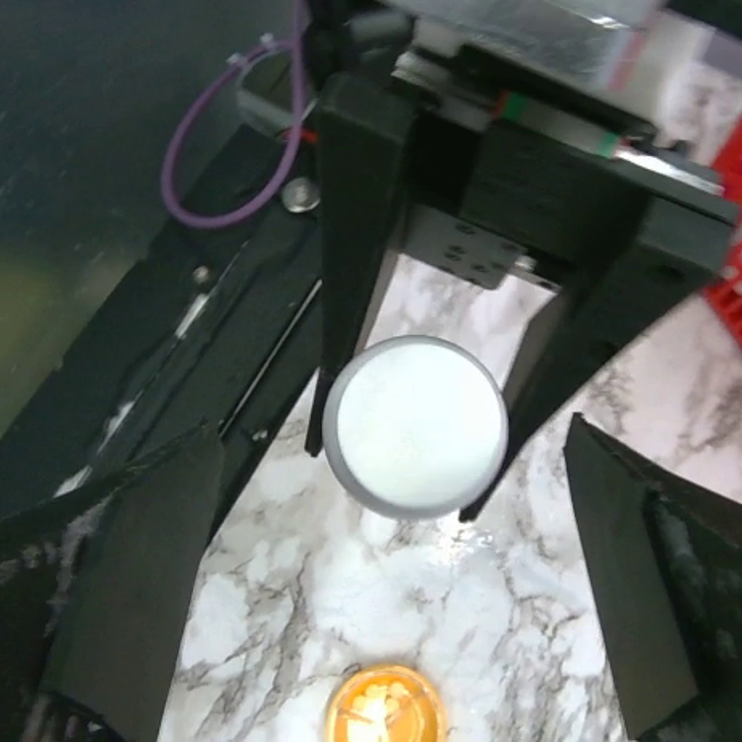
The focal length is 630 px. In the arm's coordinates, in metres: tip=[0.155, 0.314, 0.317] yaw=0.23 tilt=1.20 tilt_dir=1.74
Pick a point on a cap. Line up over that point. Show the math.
Cap: pixel (412, 424)
Spot straight below the gripper: (390, 442)
Offset right in the picture ≈ 0.005 m
Offset up in the picture ≈ 0.003 m
Picture right, in the arm's axes = (cos(yaw), sin(yaw)) = (cos(0.23), sin(0.23)) = (0.974, 0.228)
Picture up, in the arm's axes = (-sin(yaw), cos(yaw)) = (-0.228, 0.974)
Move = offset right × picture right + offset up × picture up = 0.005 × (0.974, 0.228) + 0.003 × (-0.228, 0.974) = (0.004, 0.004) m
Goal = tip + move = (0.155, 0.314) + (0.004, 0.004) = (0.159, 0.318) m
Length of the move = √(0.004² + 0.004²) = 0.006 m
Already lined up (within 0.02 m)? 0.006 < 0.02, so yes
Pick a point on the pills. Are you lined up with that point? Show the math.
Pills: pixel (380, 710)
Spot straight below the gripper: (390, 442)
Offset right in the picture ≈ 0.025 m
Offset up in the picture ≈ -0.115 m
Picture right, in the arm's axes = (cos(yaw), sin(yaw)) = (cos(0.23), sin(0.23)) = (0.974, 0.228)
Picture up, in the arm's axes = (-sin(yaw), cos(yaw)) = (-0.228, 0.974)
Move = offset right × picture right + offset up × picture up = 0.025 × (0.974, 0.228) + (-0.115) × (-0.228, 0.974) = (0.051, -0.106) m
Goal = tip + move = (0.155, 0.314) + (0.051, -0.106) = (0.206, 0.208) m
Length of the move = √(0.051² + (-0.106)²) = 0.118 m
Lined up (within 0.02 m)? 0.118 ≥ 0.02, so no
